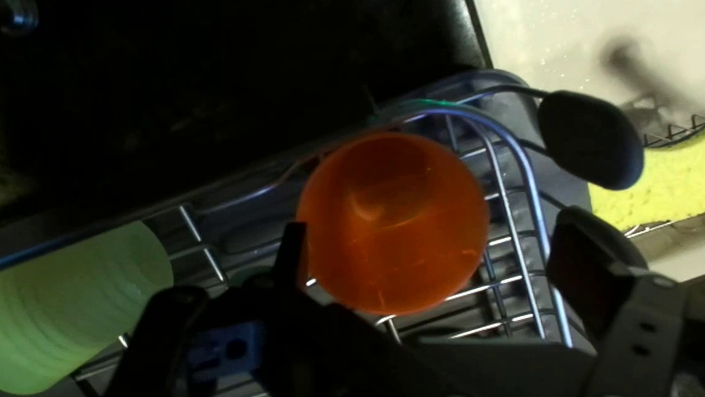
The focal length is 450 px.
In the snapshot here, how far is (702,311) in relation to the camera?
11.4 centimetres

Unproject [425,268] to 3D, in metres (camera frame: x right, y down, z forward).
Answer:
(0.034, 0.033, 0.212)

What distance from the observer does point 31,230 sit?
0.731ft

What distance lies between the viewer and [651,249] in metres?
0.406

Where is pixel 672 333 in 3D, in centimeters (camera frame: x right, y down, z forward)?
(6.3, 2.7, 9.1)

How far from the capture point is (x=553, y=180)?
29.4cm

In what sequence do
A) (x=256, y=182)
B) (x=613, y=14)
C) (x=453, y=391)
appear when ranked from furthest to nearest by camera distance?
(x=613, y=14), (x=256, y=182), (x=453, y=391)

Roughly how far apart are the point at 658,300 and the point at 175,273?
10.20 inches

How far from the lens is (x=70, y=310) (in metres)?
0.223

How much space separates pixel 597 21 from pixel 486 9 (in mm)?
124

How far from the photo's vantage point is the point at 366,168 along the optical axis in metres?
0.247

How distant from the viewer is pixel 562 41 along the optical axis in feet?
1.616

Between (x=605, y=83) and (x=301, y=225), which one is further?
(x=605, y=83)

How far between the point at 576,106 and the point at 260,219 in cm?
18.4

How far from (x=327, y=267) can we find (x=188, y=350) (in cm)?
10.8

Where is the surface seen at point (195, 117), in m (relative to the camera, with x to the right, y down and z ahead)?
(-0.104, -0.054, 0.295)

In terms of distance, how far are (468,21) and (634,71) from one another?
33.4cm

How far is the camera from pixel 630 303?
0.337 ft

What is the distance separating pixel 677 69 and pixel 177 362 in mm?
607

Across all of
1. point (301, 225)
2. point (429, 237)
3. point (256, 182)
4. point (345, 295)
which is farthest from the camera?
point (256, 182)

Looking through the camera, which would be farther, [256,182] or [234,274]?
[234,274]

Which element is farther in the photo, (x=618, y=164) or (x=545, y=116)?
(x=545, y=116)

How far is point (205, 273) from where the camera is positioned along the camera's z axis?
28.9 cm
